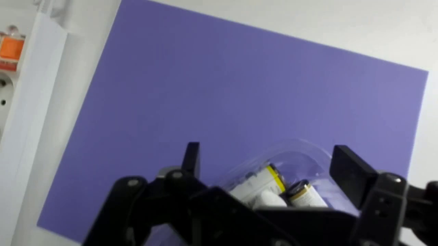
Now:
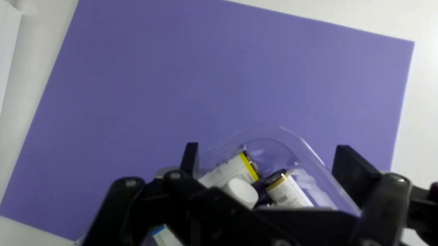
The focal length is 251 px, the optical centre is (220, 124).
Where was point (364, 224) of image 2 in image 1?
on the gripper
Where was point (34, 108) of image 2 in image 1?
[73, 121]
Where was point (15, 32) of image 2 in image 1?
[57, 50]
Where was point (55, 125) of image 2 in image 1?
[92, 138]
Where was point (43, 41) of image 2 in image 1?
[83, 59]
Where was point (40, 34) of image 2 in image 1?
[80, 52]
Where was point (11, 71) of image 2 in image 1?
[53, 86]
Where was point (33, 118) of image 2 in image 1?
[72, 130]
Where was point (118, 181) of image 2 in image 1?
on the gripper
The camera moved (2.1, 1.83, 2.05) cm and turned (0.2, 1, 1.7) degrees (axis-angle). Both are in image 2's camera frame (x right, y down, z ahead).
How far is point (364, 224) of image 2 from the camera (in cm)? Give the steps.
In image 1: it moves with the camera, so can't triangulate
Depth by eye ≈ 7.8 cm
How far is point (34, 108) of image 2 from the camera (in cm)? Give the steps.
In image 1: (73, 121)
Lens distortion: small
With the camera's turn undone = (73, 121) rotated by (-0.2, -1, -1.7) degrees = (67, 126)
Disparity in x = 67 − 34 = 33 px
Pixels from centre = 67 − 220 = -153 px
Depth = (focal length × move right − pixels from centre × move ahead) ÷ disparity = (251 × 2.1 − (-153) × 2.05) ÷ 33 = (527.1 − (-313.65)) ÷ 33 = 840.75 ÷ 33 = 25.5 cm
